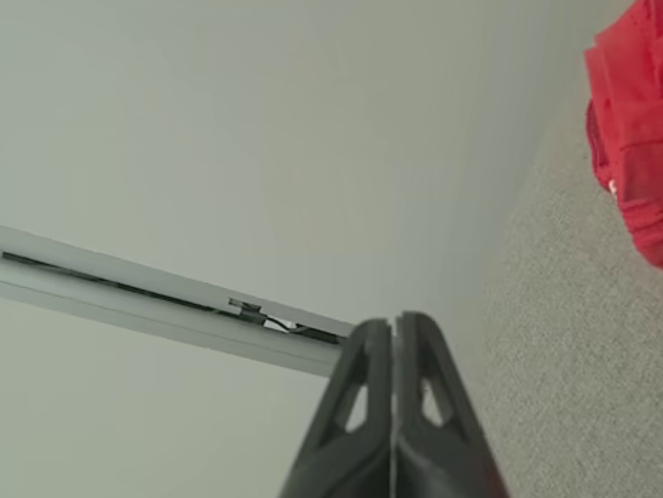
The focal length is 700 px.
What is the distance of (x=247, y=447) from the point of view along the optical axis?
82.6cm

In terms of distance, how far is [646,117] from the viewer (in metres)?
0.147

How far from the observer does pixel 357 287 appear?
29.03 inches

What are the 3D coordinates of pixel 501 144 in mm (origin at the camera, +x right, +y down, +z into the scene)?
(165, -102, 671)

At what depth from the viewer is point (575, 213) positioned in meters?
0.338

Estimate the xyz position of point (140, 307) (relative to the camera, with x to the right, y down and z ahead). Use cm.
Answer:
(-18.3, 5.6, 69.4)

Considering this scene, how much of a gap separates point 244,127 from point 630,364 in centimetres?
46.5

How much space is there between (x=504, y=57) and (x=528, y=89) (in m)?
0.039

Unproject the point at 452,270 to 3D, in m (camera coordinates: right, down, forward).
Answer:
(0.127, 0.022, 0.732)

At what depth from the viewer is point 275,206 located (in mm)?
686

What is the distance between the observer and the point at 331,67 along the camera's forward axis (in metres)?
0.631

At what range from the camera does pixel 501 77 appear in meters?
0.641

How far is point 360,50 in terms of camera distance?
0.625m

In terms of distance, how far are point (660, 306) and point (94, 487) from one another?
29.11 inches

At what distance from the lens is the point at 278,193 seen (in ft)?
2.229
